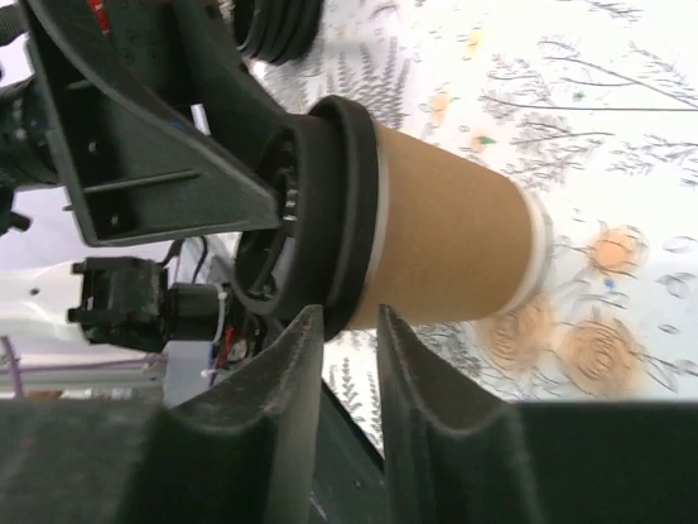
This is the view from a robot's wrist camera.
range to the spot at pixel (136, 37) (centimeters) ... 22
range to the spot at pixel (664, 285) (centimeters) ... 16
range to the spot at pixel (82, 202) (centimeters) ... 19
range to the spot at pixel (616, 253) (centimeters) ... 17
